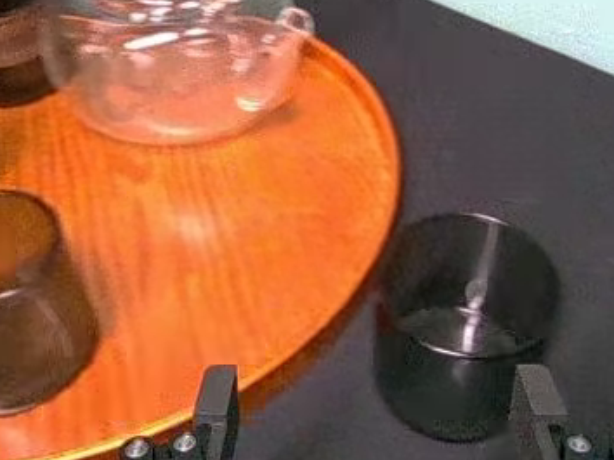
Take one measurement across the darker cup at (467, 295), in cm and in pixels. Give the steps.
True size ≈ 8.4 cm
Endpoints: (412, 426), (499, 222)
Size in the image = √((499 - 412)² + (426 - 222)²) = 222 px
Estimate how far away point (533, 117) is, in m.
0.397
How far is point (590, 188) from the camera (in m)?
0.352
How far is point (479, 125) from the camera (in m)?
0.393
